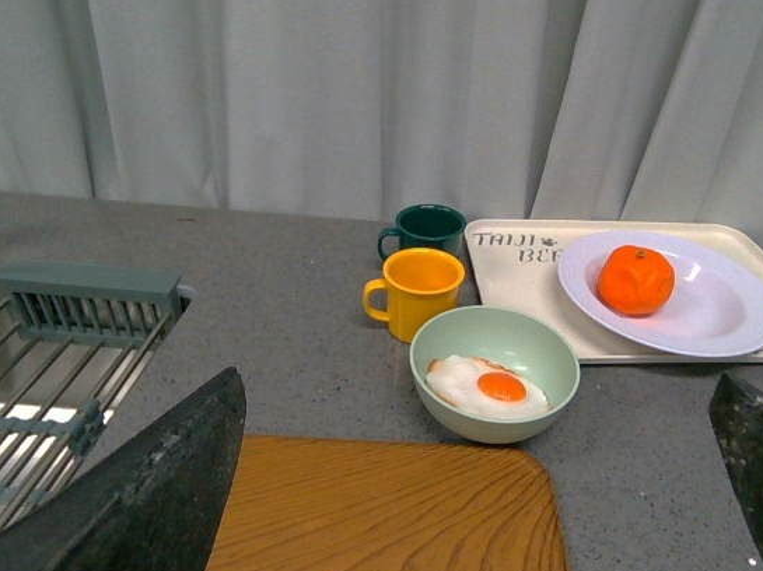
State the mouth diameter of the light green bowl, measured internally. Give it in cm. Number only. 13
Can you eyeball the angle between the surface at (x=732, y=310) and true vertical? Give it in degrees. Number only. 57
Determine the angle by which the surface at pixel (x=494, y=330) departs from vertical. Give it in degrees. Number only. 27
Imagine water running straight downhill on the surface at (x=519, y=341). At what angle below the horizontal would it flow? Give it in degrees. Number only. 63
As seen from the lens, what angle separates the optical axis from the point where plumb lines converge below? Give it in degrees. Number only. 57
